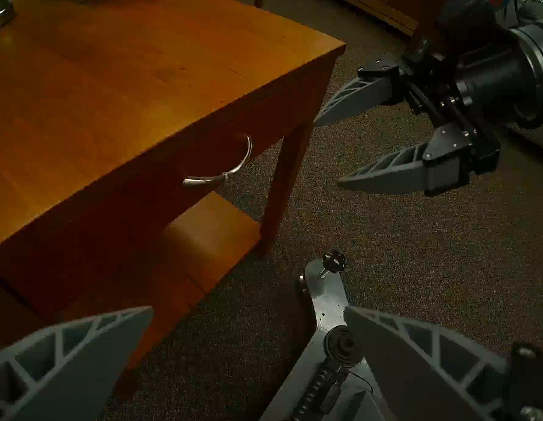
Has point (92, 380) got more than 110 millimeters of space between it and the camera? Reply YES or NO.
NO.

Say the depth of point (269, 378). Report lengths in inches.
That's 27 inches.

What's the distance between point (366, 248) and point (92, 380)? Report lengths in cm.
~99 centimeters

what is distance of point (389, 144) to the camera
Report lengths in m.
1.40 meters or so.

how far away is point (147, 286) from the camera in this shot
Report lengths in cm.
I'd estimate 65 centimeters.

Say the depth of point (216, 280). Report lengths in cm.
Somewhere near 70 centimeters.

